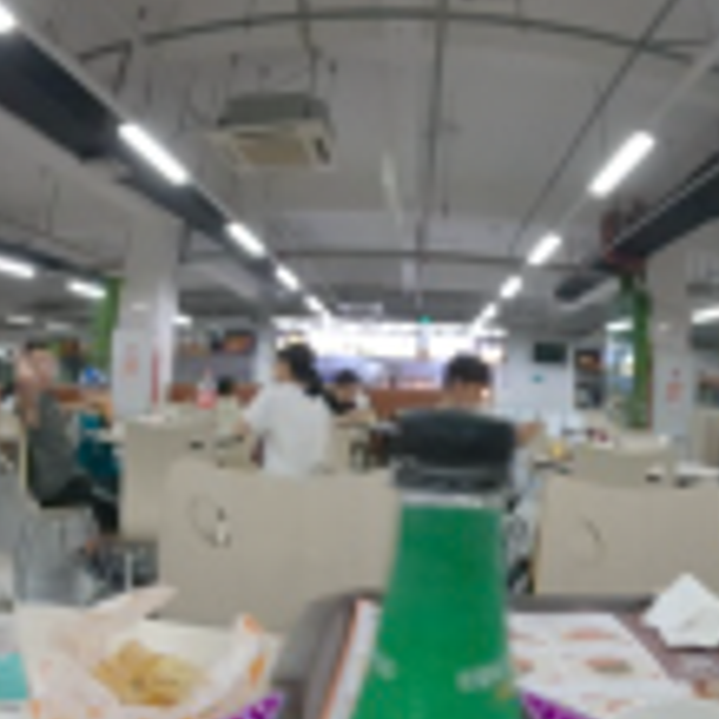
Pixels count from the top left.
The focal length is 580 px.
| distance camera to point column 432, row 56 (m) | 3.88 |
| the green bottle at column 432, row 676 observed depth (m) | 0.12 |
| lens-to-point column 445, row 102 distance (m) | 4.50 |
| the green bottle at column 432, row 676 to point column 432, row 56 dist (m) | 4.49 |
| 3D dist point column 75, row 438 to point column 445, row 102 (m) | 3.78 |
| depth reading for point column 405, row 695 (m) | 0.12 |
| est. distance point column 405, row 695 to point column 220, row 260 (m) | 7.57 |
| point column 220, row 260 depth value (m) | 7.33 |
